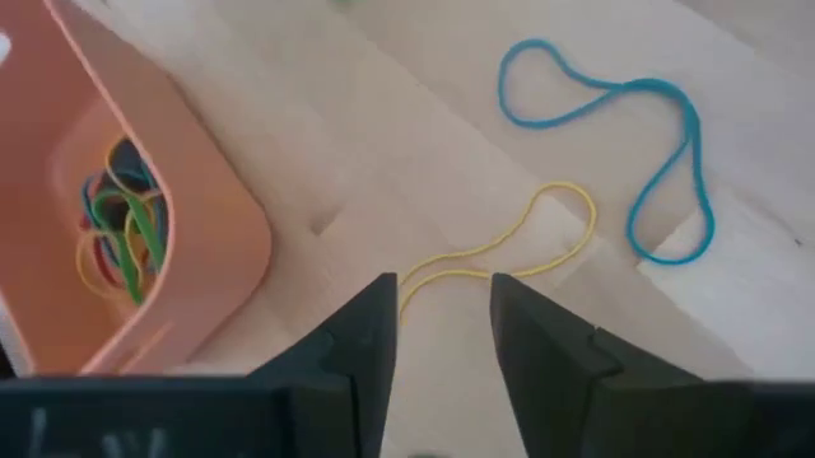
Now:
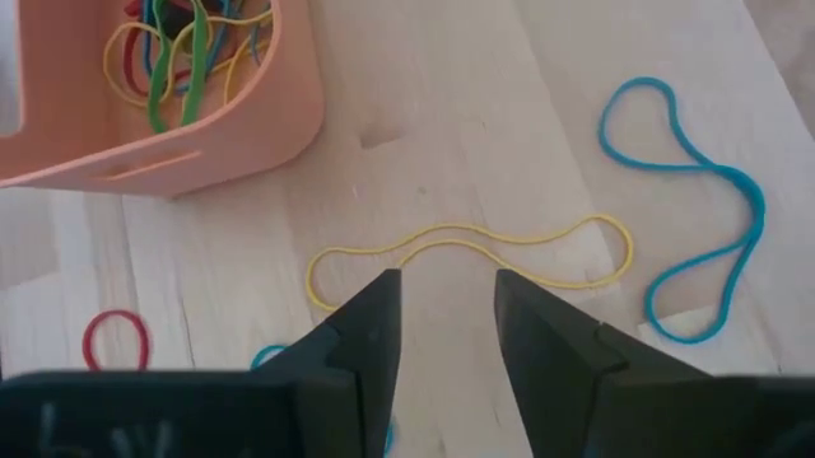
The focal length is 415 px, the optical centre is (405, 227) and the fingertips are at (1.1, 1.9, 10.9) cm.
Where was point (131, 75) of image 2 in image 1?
[110, 275]
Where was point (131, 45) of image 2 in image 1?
[97, 250]
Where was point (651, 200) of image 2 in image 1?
[583, 146]
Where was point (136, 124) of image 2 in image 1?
[129, 313]
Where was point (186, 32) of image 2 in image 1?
[130, 219]
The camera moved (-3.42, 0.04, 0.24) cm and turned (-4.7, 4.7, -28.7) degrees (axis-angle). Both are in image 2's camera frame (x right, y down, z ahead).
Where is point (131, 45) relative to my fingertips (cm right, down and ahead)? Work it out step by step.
In image 1: (97, 250)
Lens distortion: small
With the camera's turn undone = (97, 250) rotated by (4.7, -4.7, 28.7) degrees = (75, 46)
Disparity in x = 75 - 131 = -56 px
Pixels from centre = 75 - 405 = -330 px
Depth = (focal length × move right - pixels from centre × move ahead) / disparity = (415 × (-3.42) - (-330) × 0.24) / (-56) = (-1419.3 - (-79.2)) / (-56) = -1340.1 / (-56) = 23.9 cm
Right of the camera ≈ -16.0 cm
Down from the camera ≈ -10.7 cm
From the fingertips = (right, down, depth) - fingertips = (-16.0, -10.7, 23.9) - (1.1, 1.9, 10.9) = (-17.1, -12.6, 13.0) cm
Would closing now pinch that exact spot? no
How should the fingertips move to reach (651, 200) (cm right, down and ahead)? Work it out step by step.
In image 1: (583, 146)
Lens distortion: small
With the camera's turn undone = (583, 146) rotated by (4.7, -4.7, 28.7) degrees = (571, 201)
Disparity in x = 571 - 651 = -80 px
Pixels from centre = 571 - 405 = 166 px
Depth = (focal length × move right - pixels from centre × move ahead) / disparity = (415 × (-3.42) - 166 × 0.24) / (-80) = (-1419.3 - 39.84) / (-80) = -1459.14 / (-80) = 18.2 cm
Right of the camera = (x - centre x) × depth / focal length = (651 - 405) × 18.2 / 415 = 10.8 cm
Down from the camera = (y - centre y) × depth / focal length = (200 - 227) × 18.2 / 415 = -1.2 cm
From the fingertips = (right, down, depth) - fingertips = (10.8, -1.2, 18.2) - (1.1, 1.9, 10.9) = (9.7, -3.1, 7.3) cm
Would closing now pinch that exact spot? no
